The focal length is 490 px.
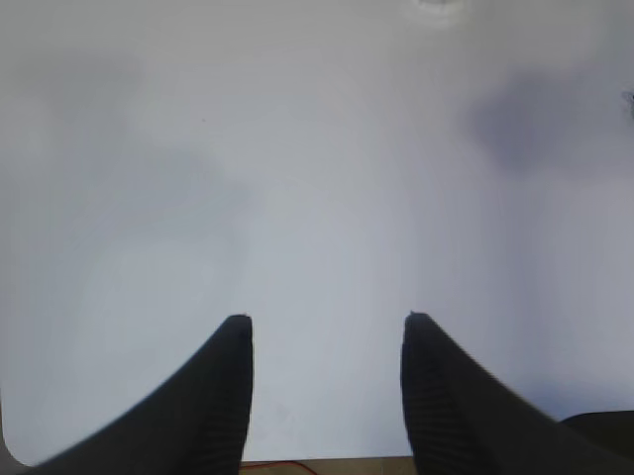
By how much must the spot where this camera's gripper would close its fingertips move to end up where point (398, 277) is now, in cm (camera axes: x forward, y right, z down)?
(23.0, 5.6, 0.9)

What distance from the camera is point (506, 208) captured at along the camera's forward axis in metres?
0.341

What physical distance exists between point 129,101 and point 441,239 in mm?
267

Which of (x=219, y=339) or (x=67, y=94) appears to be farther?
(x=67, y=94)

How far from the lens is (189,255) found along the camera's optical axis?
37.7 centimetres

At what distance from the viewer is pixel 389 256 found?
13.88 inches

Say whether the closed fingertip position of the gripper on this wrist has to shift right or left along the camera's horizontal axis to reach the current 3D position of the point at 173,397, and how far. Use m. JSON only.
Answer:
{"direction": "left", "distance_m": 0.026}

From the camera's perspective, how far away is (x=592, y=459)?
0.064 m

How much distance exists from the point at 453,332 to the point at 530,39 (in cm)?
21.4

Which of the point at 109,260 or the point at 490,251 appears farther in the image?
the point at 109,260

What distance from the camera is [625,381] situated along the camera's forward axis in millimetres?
323

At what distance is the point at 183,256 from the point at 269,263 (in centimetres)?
6.9

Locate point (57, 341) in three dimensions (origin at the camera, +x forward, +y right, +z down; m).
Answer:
(0.391, -0.206, 0.096)

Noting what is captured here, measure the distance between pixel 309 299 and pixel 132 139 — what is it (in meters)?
0.191

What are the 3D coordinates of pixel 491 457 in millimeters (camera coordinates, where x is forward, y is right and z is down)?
(65, 23, 31)

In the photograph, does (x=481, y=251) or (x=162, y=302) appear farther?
(x=162, y=302)

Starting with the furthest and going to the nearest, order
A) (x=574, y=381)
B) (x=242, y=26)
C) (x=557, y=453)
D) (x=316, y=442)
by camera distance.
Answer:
(x=242, y=26) → (x=316, y=442) → (x=574, y=381) → (x=557, y=453)

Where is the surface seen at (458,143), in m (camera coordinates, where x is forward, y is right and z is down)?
(0.349, 0.101, -0.056)

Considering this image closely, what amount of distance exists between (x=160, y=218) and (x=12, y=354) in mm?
166

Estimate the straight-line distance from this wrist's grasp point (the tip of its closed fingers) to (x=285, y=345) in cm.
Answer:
25.0

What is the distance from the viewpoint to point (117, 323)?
38.4 cm

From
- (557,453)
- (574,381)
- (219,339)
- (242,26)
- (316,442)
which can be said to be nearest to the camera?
(557,453)

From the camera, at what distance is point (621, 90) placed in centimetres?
33.4

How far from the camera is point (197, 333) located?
37.3 centimetres

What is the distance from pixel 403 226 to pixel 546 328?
0.117 metres

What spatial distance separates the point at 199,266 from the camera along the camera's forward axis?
376 mm

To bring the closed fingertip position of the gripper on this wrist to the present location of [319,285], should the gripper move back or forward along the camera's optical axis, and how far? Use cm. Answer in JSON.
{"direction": "forward", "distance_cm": 23.9}
